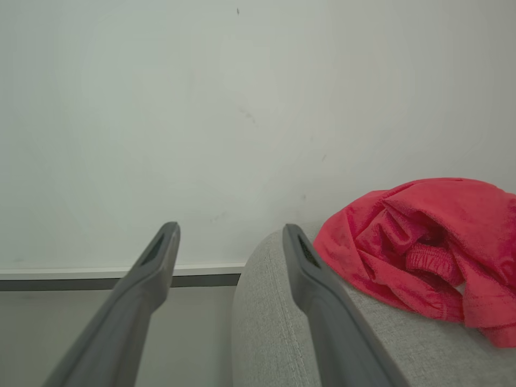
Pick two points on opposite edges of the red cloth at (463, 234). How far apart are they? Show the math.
Real size ≈ 10.7 cm
Opposite edges: (431, 318), (484, 182)
Apparent size = sqrt((484 - 431)^2 + (318 - 182)^2) = 146 px
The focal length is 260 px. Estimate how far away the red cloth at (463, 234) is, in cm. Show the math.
Distance = focal length * real size / apparent size = 260 * 10.7 / 146 = 19.1 cm
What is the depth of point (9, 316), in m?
0.594
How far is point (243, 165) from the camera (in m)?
0.530
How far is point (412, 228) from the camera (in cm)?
20.0
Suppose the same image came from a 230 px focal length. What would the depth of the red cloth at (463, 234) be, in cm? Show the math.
Distance = focal length * real size / apparent size = 230 * 10.7 / 146 = 16.9 cm
